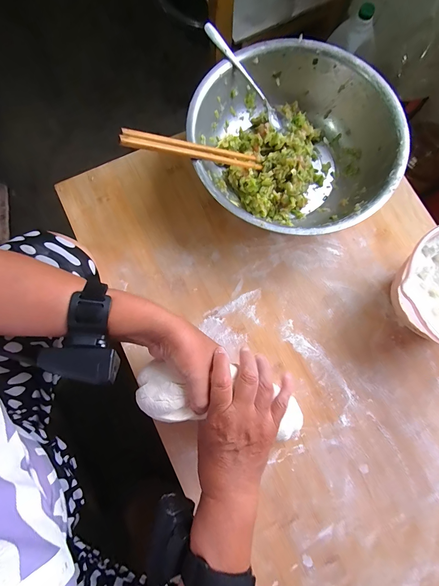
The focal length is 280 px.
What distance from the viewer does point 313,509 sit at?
356 millimetres

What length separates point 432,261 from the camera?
0.37 meters

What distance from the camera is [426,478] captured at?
36.2cm

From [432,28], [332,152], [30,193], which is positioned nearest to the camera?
[332,152]

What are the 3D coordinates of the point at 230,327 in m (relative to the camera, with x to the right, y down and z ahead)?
(0.015, 0.048, 0.395)

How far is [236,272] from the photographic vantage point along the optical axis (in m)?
0.41

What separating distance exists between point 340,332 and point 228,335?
15.7cm

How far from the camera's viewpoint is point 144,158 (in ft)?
1.42

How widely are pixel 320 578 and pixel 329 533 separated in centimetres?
4.9

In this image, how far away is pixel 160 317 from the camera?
0.28 meters

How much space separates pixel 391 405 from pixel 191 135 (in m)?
0.44

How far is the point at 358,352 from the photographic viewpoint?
0.39 m

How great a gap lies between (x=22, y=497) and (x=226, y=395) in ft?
0.61

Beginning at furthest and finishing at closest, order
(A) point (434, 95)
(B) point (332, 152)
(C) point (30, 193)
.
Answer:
(C) point (30, 193) > (A) point (434, 95) > (B) point (332, 152)

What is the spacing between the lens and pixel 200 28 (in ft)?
2.55

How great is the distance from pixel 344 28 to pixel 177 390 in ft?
2.52

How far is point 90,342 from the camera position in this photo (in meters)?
0.28

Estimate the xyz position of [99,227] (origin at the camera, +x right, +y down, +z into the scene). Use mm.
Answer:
(-177, -97, 420)

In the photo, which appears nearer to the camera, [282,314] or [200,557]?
[200,557]

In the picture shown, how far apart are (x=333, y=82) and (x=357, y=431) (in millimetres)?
485

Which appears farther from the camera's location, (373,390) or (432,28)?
(432,28)

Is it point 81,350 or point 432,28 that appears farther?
point 432,28

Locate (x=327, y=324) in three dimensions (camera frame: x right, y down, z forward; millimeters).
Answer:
(152, 44, 398)
